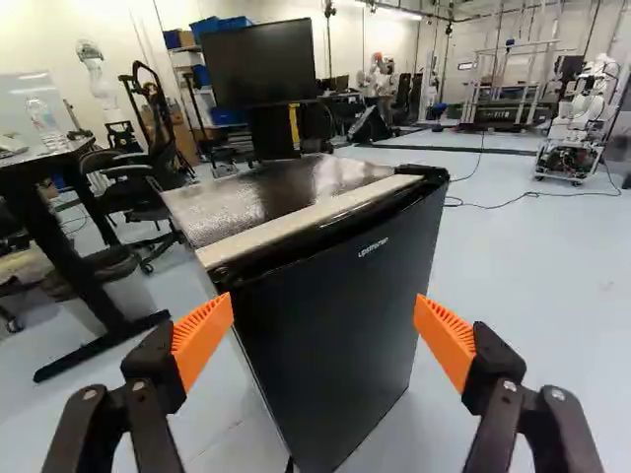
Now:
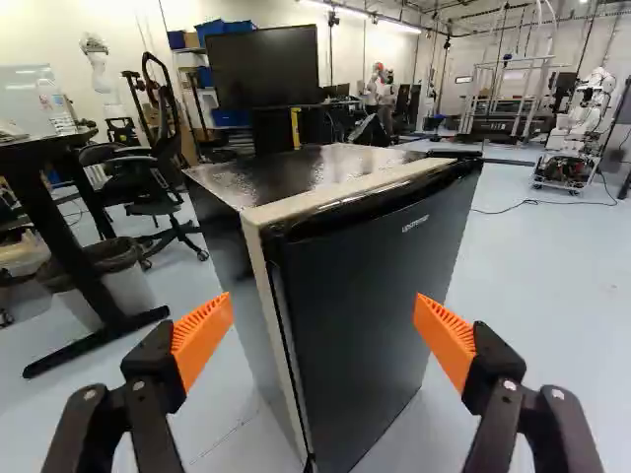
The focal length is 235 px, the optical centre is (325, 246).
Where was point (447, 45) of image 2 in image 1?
[448, 31]
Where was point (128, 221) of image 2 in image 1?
[130, 226]
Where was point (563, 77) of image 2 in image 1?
[569, 61]
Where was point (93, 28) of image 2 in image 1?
[91, 29]
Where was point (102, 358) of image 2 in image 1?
[107, 361]
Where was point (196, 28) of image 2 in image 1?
[191, 26]
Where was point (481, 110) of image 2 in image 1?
[485, 98]
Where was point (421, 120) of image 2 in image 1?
[423, 110]
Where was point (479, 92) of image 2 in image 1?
[482, 79]
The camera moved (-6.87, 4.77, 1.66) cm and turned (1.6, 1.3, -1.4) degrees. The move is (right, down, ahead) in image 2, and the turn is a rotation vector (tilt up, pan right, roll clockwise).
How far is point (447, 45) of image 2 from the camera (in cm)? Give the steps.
Match in image 1: (448, 31)
Lens distortion: too large to triangulate
Depth ~ 675.7 cm
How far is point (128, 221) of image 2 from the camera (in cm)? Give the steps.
Match in image 1: (130, 226)
Lens distortion: small
Without the rotation = (130, 226) rotated by (-1.6, -1.3, 1.4) degrees = (122, 227)
Parallax in x = 122 - 128 = -6 px, too small to triangulate
Depth ~ 232.4 cm
